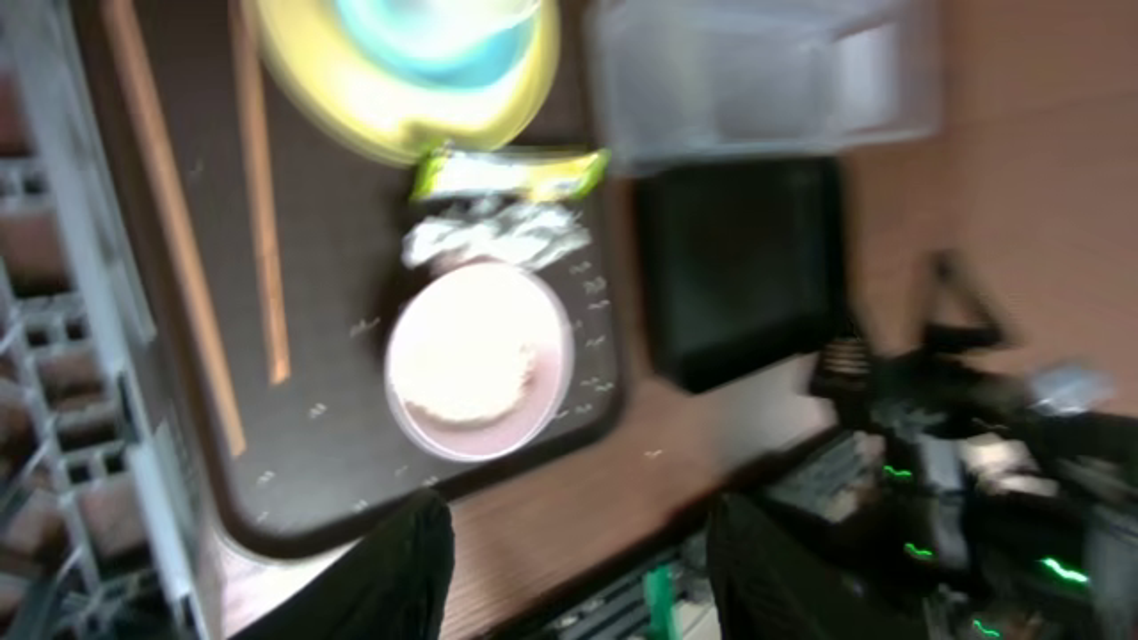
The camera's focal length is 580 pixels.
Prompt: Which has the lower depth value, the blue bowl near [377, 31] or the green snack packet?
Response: The blue bowl

